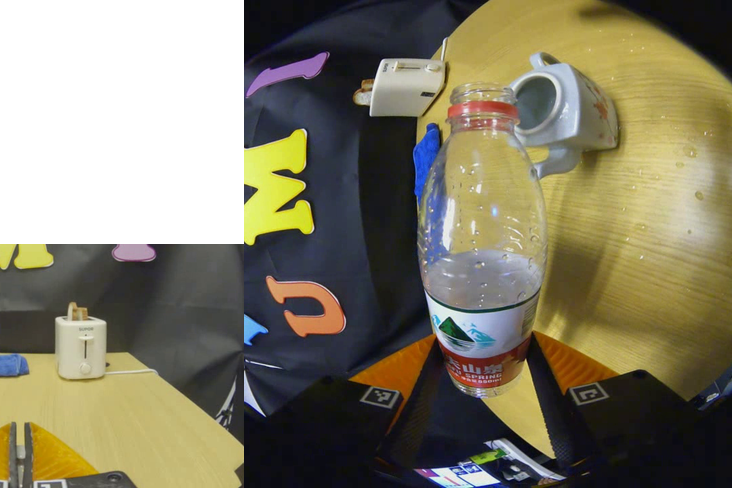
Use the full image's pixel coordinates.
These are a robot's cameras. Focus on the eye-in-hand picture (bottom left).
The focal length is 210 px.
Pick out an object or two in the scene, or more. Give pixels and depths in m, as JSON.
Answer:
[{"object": "toaster", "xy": [81, 346], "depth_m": 0.482}]

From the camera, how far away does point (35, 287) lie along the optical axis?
2.001ft

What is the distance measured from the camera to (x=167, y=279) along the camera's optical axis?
64.7 centimetres

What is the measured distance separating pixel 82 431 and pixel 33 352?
50.3 centimetres

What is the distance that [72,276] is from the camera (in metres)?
0.611

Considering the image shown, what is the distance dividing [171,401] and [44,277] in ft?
1.928

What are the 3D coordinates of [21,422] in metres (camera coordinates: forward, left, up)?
(0.300, 0.155, -0.111)

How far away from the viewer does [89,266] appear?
603 millimetres

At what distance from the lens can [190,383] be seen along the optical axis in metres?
0.778

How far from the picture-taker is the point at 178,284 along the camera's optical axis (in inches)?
25.80

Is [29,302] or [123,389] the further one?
[29,302]

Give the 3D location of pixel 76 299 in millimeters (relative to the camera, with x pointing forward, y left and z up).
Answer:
(644, 145, 252)

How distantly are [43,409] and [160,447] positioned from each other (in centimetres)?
22.4

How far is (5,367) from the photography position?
1.608ft

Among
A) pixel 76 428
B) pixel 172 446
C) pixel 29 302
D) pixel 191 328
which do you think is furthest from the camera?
pixel 191 328

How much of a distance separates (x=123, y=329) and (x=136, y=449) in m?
0.533

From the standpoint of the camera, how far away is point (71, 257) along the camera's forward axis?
0.591 metres

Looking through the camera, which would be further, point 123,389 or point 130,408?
point 123,389
